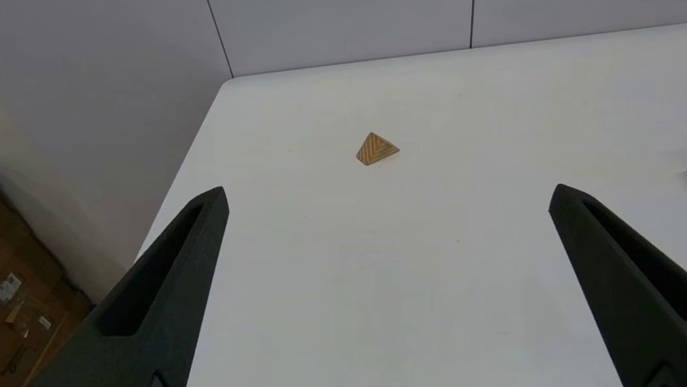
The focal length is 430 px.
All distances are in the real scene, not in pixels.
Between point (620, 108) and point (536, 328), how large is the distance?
1.145 ft

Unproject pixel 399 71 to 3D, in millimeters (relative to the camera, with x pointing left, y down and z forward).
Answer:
(-87, -187, 671)

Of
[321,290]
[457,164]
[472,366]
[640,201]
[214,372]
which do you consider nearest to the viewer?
[472,366]

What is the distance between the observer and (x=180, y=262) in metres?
0.089

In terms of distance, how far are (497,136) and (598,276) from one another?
43.1cm

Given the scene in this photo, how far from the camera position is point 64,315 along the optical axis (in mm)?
1142

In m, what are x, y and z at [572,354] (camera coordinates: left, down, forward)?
(-0.161, 0.113, 0.288)

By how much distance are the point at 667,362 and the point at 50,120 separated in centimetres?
94.7

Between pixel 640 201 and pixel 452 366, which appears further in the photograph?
pixel 640 201

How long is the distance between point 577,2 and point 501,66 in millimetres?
163

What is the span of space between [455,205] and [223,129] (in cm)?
34.3

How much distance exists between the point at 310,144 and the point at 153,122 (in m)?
0.403

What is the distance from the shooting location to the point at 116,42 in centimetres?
70.6

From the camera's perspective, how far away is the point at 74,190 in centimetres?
91.3

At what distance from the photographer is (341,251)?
1.301ft

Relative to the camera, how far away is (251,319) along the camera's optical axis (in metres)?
0.352

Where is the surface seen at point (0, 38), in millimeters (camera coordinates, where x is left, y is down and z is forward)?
(534, -239, 705)

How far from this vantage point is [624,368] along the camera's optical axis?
8.6 cm

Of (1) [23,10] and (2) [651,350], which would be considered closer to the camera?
(2) [651,350]

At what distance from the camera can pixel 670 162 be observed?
0.427 meters

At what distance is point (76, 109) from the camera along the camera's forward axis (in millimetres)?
784

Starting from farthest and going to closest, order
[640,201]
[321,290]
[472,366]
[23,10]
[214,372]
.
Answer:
[23,10] > [640,201] > [321,290] > [214,372] > [472,366]

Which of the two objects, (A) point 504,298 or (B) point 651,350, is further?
(A) point 504,298
